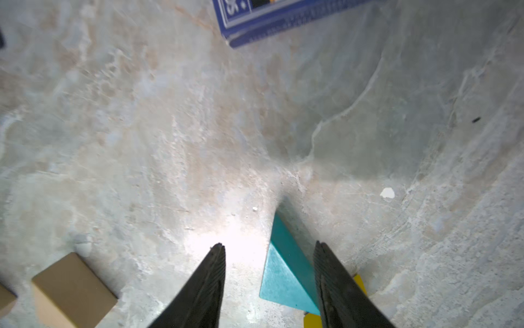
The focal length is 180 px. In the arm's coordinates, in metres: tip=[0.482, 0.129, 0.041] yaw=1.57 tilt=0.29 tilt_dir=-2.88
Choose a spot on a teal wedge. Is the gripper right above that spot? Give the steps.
Teal wedge: pixel (283, 272)
Going straight down, the gripper lands at: (270, 237)
Gap right in the image ~ 0.009 m
Gap up in the image ~ -0.019 m
Image right, in the arm's axes = (cos(yaw), sin(yaw)) = (cos(1.57), sin(1.57)) = (0.001, 1.000)
Image up, in the arm's axes = (-sin(yaw), cos(yaw)) = (-1.000, 0.001)
Move = gap right * image right + gap up * image up = 0.009 * (0.001, 1.000) + (-0.019) * (-1.000, 0.001) = (0.019, 0.009) m
New position = tip + move = (0.482, 0.129) + (0.019, 0.009) = (0.501, 0.138) m
Distance to move = sqrt(0.019**2 + 0.009**2) = 0.021 m
Lined up (within 0.02 m)? 0.021 >= 0.02, so no
